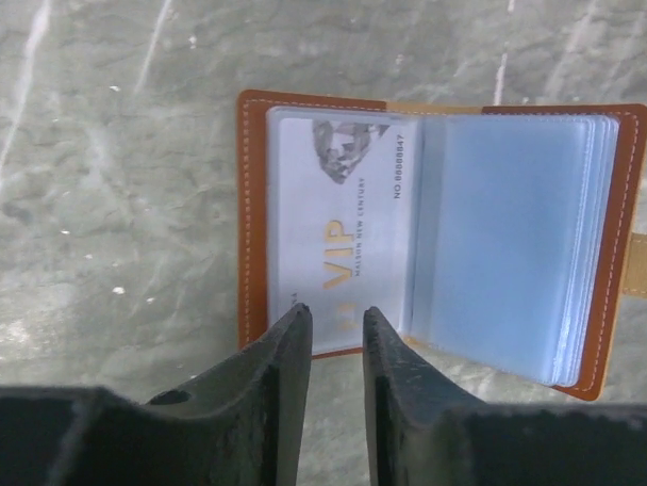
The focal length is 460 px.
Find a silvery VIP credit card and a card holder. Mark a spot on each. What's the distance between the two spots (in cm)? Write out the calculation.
Silvery VIP credit card: at (342, 154), depth ≈ 15.8 cm
Card holder: at (442, 213), depth ≈ 17.1 cm
Gap in the image plane ≈ 4.2 cm
Depth gap = 17.1 − 15.8 = 1.3 cm
Distance = √(gap in the image plane² + depth gap²) = √(4.2² + 1.3²) = 4.4 cm
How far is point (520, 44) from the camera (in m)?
0.20
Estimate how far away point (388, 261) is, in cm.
17.7
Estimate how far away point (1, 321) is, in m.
0.15
